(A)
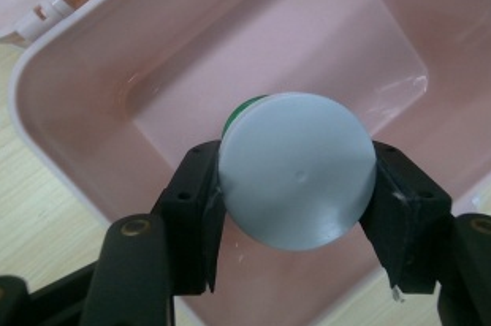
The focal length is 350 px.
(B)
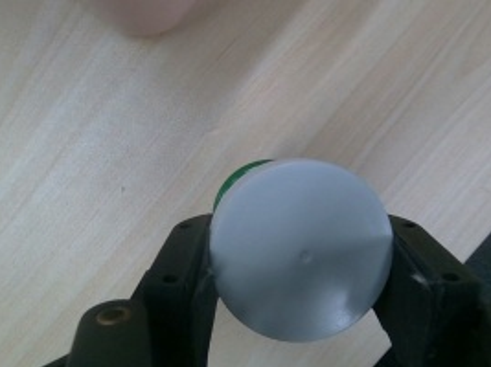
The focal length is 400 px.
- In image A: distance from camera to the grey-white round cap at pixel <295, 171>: 84 mm.
